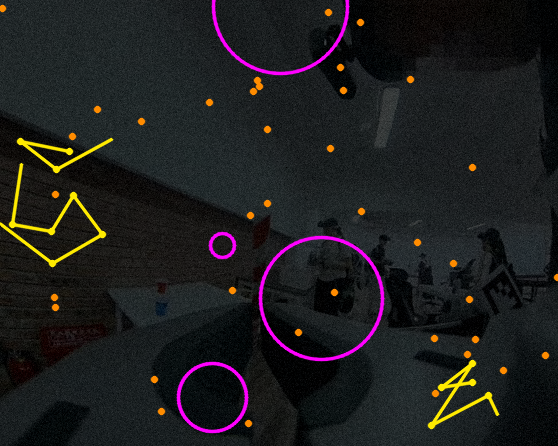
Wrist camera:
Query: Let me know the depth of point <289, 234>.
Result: 348 centimetres
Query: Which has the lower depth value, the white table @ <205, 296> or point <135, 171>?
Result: Point <135, 171>
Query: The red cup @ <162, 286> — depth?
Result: 94 centimetres
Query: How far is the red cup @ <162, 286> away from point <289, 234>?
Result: 272 centimetres
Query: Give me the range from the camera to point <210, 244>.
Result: 157 centimetres
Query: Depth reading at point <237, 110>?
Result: 157 centimetres
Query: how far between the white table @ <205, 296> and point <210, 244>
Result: 58 centimetres
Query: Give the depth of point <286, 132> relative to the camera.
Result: 253 centimetres
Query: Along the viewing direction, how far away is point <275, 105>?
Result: 240 centimetres
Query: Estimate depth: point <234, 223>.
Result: 193 centimetres
